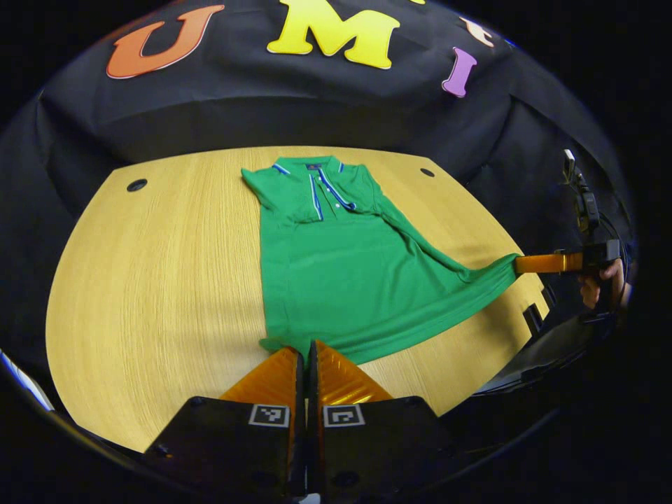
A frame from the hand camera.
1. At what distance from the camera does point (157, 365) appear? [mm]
Depth: 156 mm.
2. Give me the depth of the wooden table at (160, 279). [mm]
226 mm, roughly.
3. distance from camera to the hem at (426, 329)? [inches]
Depth: 10.3 in.
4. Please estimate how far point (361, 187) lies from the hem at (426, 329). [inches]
approx 13.4 in
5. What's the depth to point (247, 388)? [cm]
About 8.0 cm.
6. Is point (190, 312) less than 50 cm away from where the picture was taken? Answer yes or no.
yes
